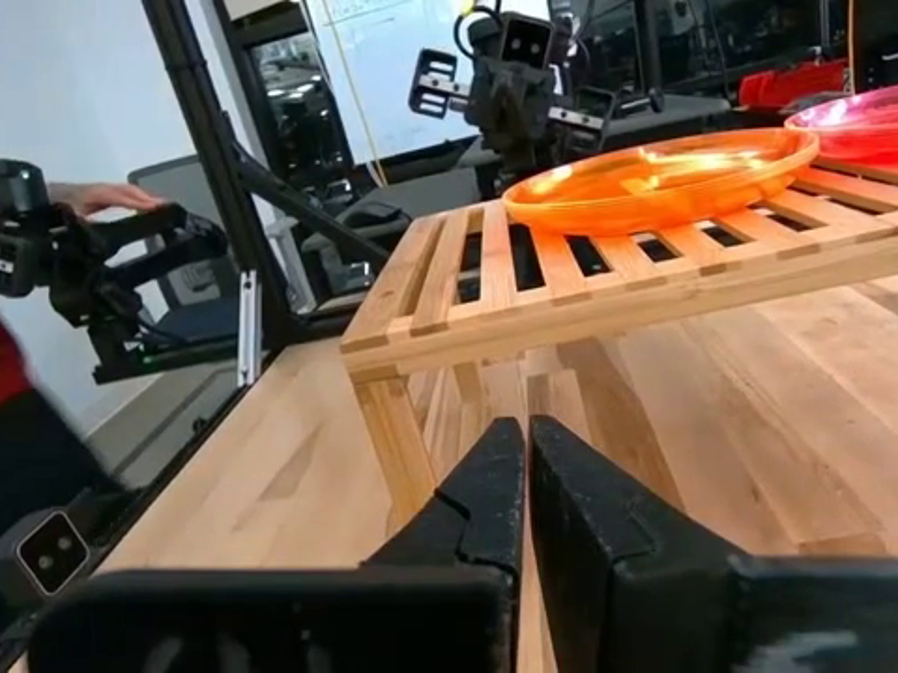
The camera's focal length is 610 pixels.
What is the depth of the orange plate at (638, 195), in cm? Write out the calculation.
Real size ~ 13.8 cm
Edges: (510, 214), (815, 156)
Size in the image = sqrt((815 - 510)**2 + (214 - 156)**2) = 310 px
Distance = focal length * real size / size in the image = 610 * 13.8 / 310 = 27.2 cm
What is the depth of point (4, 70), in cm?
235.4
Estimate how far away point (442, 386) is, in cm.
58.3
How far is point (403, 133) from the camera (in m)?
3.260
